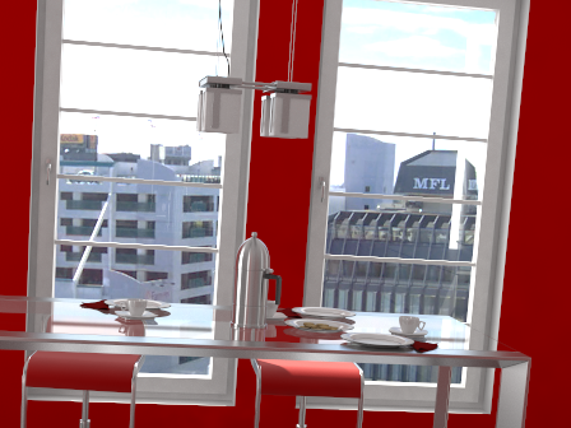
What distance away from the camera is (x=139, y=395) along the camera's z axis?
5.48 m

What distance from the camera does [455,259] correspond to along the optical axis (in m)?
5.68

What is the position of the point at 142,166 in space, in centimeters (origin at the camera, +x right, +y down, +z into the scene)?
(-68, -22, 541)

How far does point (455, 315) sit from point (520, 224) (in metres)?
0.56

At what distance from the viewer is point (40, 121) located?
5.34m

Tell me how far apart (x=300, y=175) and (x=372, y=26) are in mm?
809

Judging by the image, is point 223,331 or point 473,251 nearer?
point 223,331

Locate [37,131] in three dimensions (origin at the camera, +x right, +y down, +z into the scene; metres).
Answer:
(-1.15, -0.38, 5.34)

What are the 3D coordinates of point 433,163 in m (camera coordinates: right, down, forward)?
(0.73, -0.25, 5.63)

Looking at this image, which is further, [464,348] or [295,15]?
[295,15]

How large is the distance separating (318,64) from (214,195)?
79cm

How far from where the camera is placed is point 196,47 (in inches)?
213

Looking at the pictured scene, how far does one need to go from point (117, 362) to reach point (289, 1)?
208 centimetres

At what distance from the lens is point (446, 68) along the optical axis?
561cm

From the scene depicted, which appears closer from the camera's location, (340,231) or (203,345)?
(203,345)

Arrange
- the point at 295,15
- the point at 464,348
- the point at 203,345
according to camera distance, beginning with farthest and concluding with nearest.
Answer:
1. the point at 295,15
2. the point at 464,348
3. the point at 203,345

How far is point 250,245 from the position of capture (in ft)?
11.1

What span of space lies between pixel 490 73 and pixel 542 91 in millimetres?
272

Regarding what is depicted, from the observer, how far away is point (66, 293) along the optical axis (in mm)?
5395

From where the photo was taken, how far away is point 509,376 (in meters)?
3.25

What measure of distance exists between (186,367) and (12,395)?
0.84 metres

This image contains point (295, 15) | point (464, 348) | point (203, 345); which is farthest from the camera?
point (295, 15)

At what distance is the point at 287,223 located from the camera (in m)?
5.41
